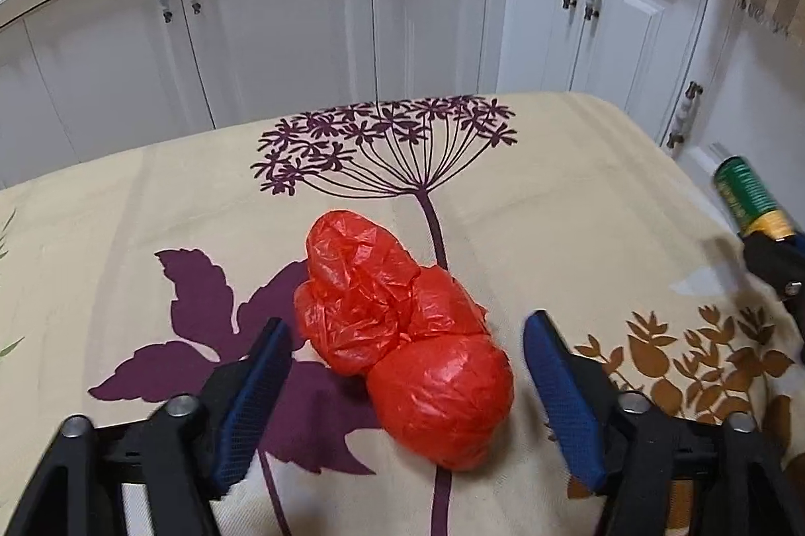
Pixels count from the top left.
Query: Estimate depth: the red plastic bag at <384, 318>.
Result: It's roughly 12.4 centimetres from the lens.
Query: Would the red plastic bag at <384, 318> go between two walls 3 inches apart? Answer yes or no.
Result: yes
